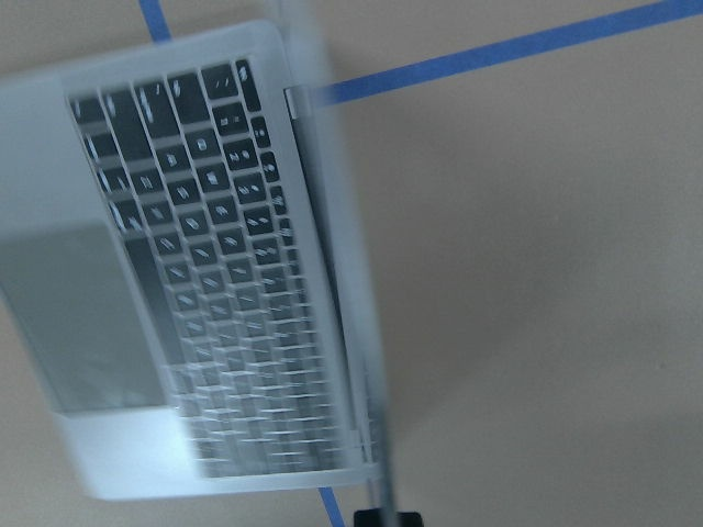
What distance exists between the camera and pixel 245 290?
0.297 metres

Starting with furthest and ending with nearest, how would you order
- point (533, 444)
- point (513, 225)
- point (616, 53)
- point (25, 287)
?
point (533, 444) → point (25, 287) → point (513, 225) → point (616, 53)

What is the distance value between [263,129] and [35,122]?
0.126 m

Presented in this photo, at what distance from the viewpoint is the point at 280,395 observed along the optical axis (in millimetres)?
327

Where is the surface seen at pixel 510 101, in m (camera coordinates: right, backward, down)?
(0.082, -0.264, -0.085)

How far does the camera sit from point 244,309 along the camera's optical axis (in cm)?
30.2

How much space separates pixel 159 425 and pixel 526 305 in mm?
254

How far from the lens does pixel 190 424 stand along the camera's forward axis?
1.118 ft

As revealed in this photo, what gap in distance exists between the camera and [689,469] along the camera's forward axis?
0.359 metres

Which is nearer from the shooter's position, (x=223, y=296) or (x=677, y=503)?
(x=223, y=296)

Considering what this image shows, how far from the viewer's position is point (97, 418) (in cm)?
35.8

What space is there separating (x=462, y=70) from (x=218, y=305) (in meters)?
0.188

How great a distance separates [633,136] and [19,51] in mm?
328

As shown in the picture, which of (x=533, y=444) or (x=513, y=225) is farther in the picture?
(x=533, y=444)

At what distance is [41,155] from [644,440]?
16.57 inches

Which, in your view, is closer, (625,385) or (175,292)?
(175,292)

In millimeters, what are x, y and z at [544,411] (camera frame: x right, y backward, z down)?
(131, -346, 99)

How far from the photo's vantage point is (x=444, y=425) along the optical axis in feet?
1.175

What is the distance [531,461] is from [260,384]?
0.664ft

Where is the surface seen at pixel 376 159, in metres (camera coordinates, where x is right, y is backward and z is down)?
(0.014, -0.282, -0.059)

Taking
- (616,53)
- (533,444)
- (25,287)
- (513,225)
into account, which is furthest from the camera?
(533,444)

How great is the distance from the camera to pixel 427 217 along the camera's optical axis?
29.4 centimetres

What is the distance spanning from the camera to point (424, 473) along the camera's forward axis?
379mm
